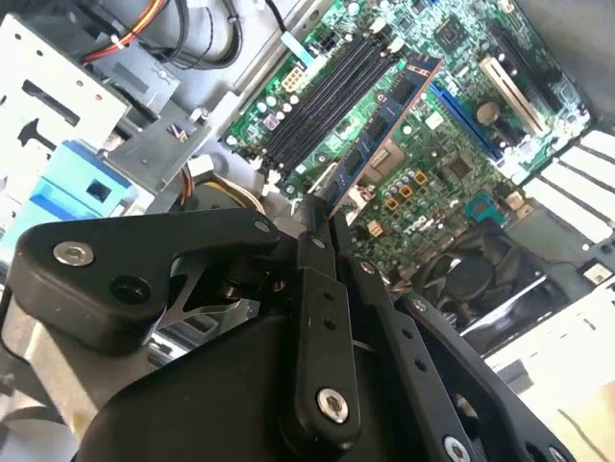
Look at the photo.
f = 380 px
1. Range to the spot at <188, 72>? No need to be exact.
13 inches
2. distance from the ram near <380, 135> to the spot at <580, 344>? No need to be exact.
21 inches
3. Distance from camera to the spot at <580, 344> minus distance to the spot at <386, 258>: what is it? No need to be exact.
3 inches
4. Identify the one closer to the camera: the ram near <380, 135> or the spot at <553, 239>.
the ram near <380, 135>
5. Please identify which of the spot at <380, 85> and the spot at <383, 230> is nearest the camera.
the spot at <380, 85>
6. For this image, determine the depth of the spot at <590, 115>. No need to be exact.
13 inches
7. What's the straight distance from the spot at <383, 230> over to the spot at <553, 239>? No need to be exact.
6 inches
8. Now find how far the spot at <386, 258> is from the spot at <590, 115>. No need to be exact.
9 inches
